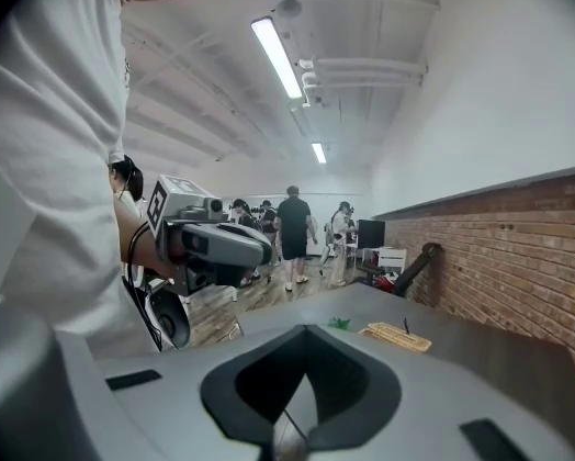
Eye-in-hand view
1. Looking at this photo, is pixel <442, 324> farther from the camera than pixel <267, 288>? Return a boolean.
false
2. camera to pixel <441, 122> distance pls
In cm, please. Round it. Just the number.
95
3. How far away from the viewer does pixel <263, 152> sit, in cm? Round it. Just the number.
586
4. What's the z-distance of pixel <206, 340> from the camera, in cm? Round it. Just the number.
137
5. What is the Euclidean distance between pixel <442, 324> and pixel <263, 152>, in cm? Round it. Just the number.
651
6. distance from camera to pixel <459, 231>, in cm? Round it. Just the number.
94
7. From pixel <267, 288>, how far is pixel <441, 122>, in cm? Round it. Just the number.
330
